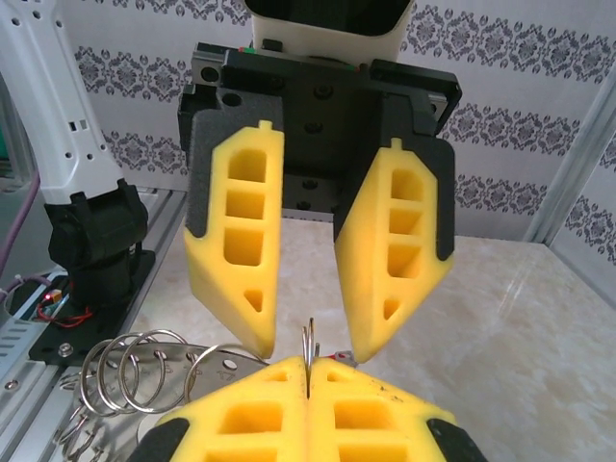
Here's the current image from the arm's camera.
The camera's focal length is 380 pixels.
Seen from the camera, which is farther off, the surface at 154,389 or the surface at 204,429?

the surface at 154,389

How far off is the surface at 413,393 from whoever took this picture, in centimetres?

40.8 centimeters

Work out how far the surface at 96,137 is from the camera's viewpoint. (Unit: centimetres)

36.7 centimeters

Say which is nearer to the lens: the surface at 223,170 or the surface at 495,125.

the surface at 223,170

Say the depth of the surface at 426,167. (Unit: centimetres)

12.0 centimeters

Not the pixel distance, the real one: how far is the surface at 426,167 from the surface at 154,389, in centimetres?

33.2 centimeters

Determine the distance from the surface at 96,137 to the surface at 223,170. (Unit: centimetres)

32.8 centimeters

